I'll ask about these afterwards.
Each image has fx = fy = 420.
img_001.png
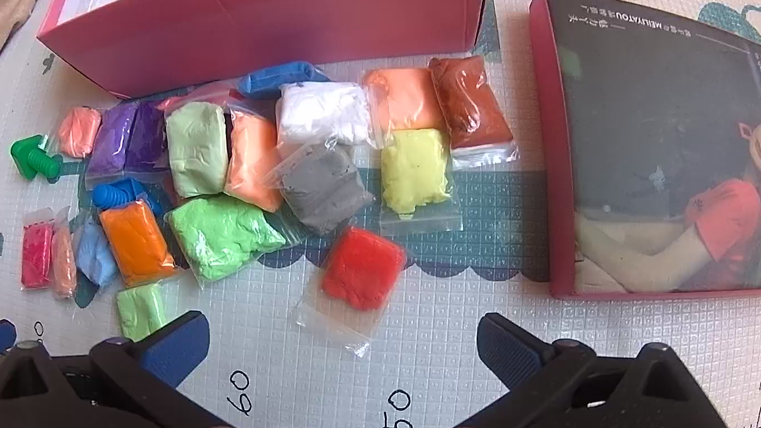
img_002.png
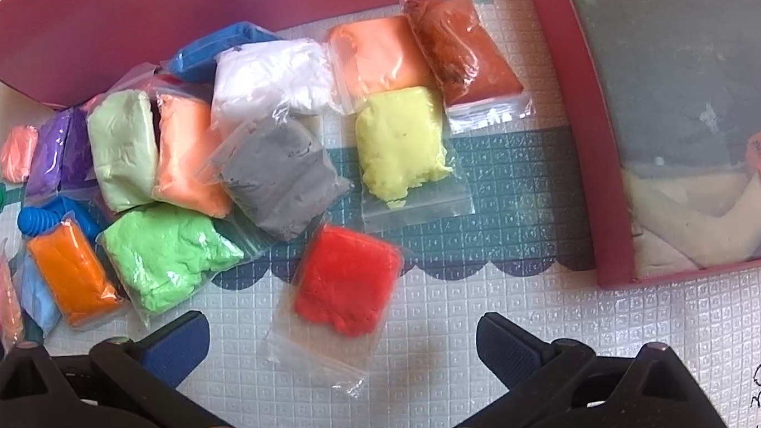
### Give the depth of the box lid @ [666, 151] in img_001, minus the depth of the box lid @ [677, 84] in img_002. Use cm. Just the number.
5.8

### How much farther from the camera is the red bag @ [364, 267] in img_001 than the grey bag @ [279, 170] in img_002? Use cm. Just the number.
6.9

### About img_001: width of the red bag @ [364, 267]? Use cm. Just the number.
4.3

